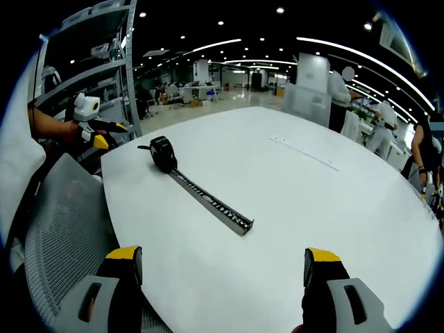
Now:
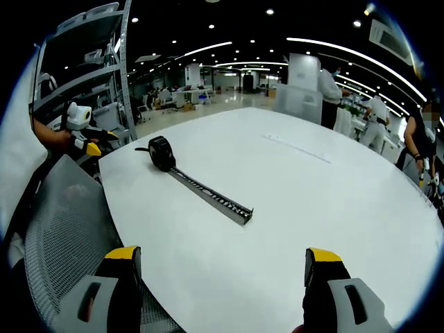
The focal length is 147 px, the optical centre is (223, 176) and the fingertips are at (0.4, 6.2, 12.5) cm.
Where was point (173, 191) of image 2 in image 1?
[173, 194]
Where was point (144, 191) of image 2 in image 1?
[144, 194]
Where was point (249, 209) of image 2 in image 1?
[250, 220]
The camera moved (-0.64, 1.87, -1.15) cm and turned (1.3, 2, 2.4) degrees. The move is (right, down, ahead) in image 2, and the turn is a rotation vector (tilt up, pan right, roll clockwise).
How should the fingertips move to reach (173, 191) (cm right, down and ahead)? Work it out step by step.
Match in image 1: (173, 194)
Lens distortion: small
With the camera's turn undone = (173, 194) rotated by (-1.3, -2, -2.4) degrees = (168, 200)
Parallax in y = 200 − 191 = 9 px, too small to triangulate
Depth by eye ≈ 30.0 cm
Right of the camera ≈ -10.8 cm
Down from the camera ≈ 3.3 cm
Offset = (right, down, depth) − fingertips = (-10.8, 3.3, 30.0) − (0.4, 6.2, 12.5) = (-11.2, -2.9, 17.5) cm
Between the fingers? no
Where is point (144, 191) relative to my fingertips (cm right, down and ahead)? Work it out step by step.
Match in image 1: (144, 194)
Lens distortion: large, but it has little effect on this depth
With the camera's turn undone = (144, 194) rotated by (-1.3, -2, -2.4) degrees = (138, 201)
Parallax in y = 201 − 191 = 10 px
Pixels from centre = 201 − 176 = 25 px
Depth = (focal length × move down − pixels from centre × move ahead) ÷ parallax = (147 × 1.87 − 25 × (-1.15)) ÷ 10 = (274.89 − (-28.75)) ÷ 10 = 303.64 ÷ 10 = 30.4 cm
Right of the camera ≈ -18.3 cm
Down from the camera ≈ 3.6 cm
Offset = (right, down, depth) − fingertips = (-18.3, 3.6, 30.4) − (0.4, 6.2, 12.5) = (-18.7, -2.6, 17.9) cm
Between the fingers? no
